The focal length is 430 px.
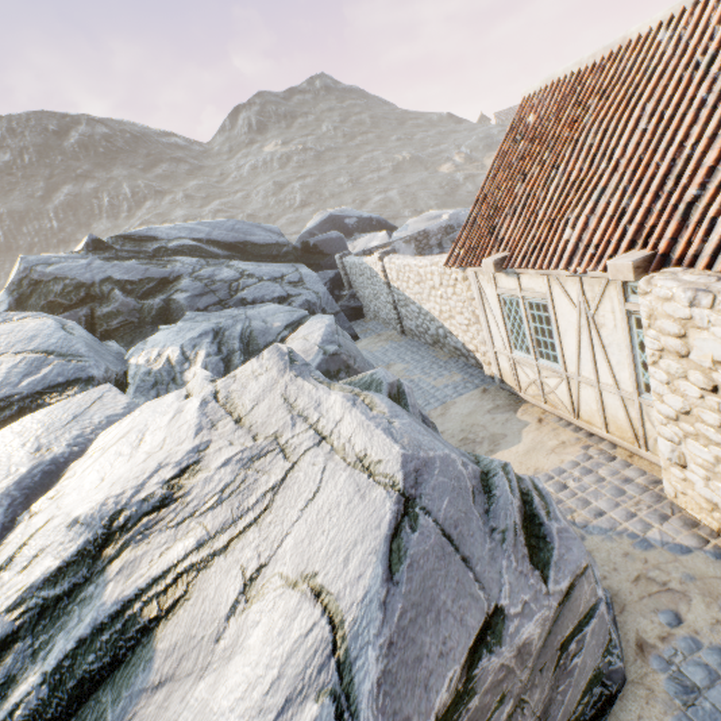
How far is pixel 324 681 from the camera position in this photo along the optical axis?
2231 millimetres

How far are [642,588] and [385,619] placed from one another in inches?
156

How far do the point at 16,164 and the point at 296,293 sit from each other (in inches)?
3552

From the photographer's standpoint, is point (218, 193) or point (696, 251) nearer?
point (696, 251)

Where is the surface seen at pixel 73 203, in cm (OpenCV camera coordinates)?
(-4976, -2736, 7514)

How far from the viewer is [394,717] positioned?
2.06m

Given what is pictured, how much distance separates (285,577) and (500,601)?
4.52 feet

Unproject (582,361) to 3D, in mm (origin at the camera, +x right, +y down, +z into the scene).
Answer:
(3614, 7, 6989)

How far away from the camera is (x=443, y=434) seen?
900 centimetres

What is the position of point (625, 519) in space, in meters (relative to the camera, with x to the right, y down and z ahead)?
(3.46, 2.07, 5.63)

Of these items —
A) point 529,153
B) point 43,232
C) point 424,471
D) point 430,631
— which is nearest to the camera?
point 430,631

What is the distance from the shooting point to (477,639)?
2540 millimetres

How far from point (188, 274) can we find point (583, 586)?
1749 centimetres

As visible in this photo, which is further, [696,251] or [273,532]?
[696,251]

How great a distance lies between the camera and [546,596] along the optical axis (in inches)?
111

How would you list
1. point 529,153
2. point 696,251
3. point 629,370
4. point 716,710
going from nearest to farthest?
point 716,710 → point 696,251 → point 629,370 → point 529,153

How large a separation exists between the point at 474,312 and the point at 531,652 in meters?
8.16

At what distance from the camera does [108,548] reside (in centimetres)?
358

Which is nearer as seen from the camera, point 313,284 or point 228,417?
point 228,417

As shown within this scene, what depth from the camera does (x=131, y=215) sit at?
75196 millimetres

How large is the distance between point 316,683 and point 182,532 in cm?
174

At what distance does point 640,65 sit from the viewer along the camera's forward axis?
663cm

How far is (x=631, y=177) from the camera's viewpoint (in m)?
5.94
